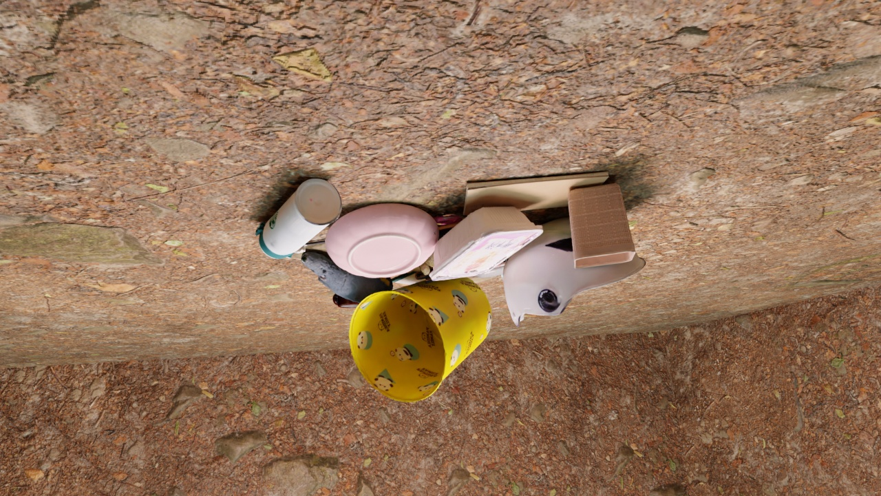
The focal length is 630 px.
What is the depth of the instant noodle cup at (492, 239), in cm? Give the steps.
Edges: (430, 278), (521, 211)
Physical span: about 18.6 cm
Span in pixels = sqrt((521 - 430)^2 + (278 - 211)^2) = 113 px
Depth = focal length * physical span / span in pixels = 630 * 18.6 / 113 = 103.7 cm
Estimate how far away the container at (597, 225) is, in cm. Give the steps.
Edges: (595, 185), (605, 265)
Physical span: about 12.4 cm
Span in pixels = sqrt((605 - 595)^2 + (265 - 185)^2) = 81 px
Depth = focal length * physical span / span in pixels = 630 * 12.4 / 81 = 96.4 cm
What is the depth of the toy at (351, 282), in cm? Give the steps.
Edges: (303, 252), (390, 290)
Physical span: about 20.4 cm
Span in pixels = sqrt((390 - 303)^2 + (290 - 252)^2) = 95 px
Depth = focal length * physical span / span in pixels = 630 * 20.4 / 95 = 135.3 cm
